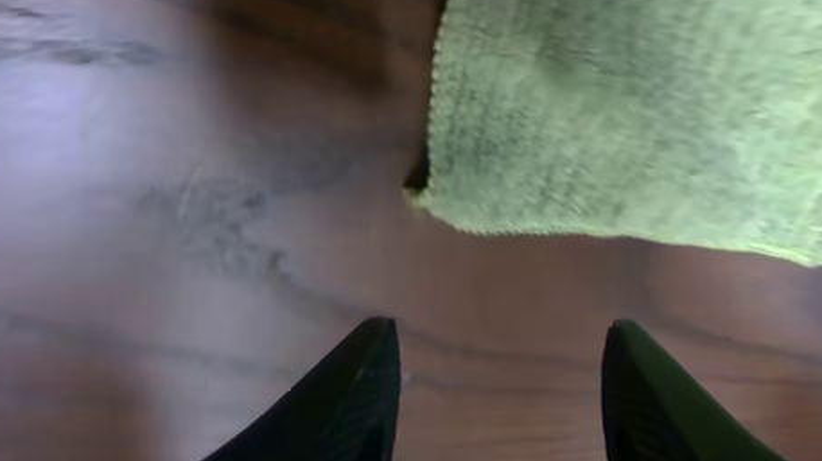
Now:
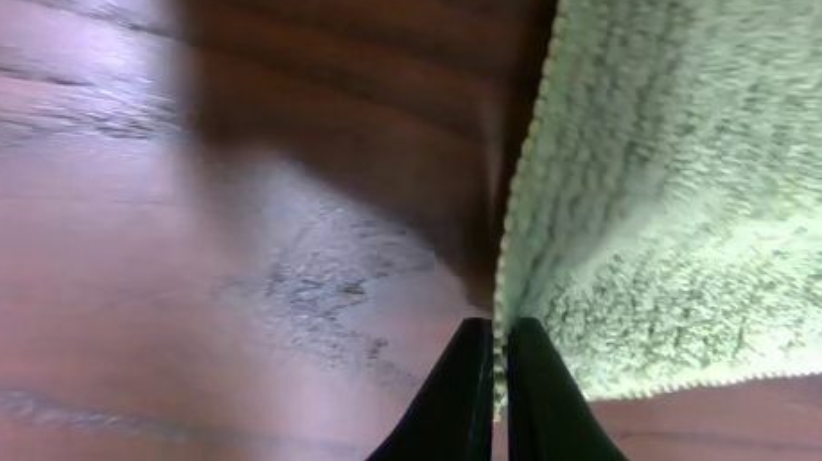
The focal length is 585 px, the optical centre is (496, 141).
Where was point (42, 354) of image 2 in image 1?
out of view
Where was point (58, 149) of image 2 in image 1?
[15, 69]
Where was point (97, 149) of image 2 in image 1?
[48, 70]
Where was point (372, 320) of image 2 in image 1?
[271, 233]
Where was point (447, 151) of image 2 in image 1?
[328, 84]
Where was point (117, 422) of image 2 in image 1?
[39, 332]
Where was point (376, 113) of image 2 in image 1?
[272, 50]
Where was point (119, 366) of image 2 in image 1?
[47, 273]
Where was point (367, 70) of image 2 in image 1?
[265, 16]
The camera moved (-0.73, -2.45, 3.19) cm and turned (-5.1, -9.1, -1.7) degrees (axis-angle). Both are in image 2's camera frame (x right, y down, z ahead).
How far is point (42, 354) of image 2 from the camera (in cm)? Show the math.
Match in image 1: out of view, so can't triangulate
Depth by eye ≈ 9.1 cm
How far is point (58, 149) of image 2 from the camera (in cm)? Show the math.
Match in image 1: (15, 69)
Lens distortion: small
Corrected for the turn = (15, 69) rotated by (5.1, 9.1, 1.7) degrees = (151, 14)
Parallax in y = 14 - 149 = -135 px
Pixels from centre = 14 - 141 = -127 px
Depth = (focal length × move down - pixels from centre × move ahead) / parallax = (585 × (-2.45) - (-127) × 3.19) / (-135) = (-1433.25 - (-405.13)) / (-135) = -1028.12 / (-135) = 7.6 cm
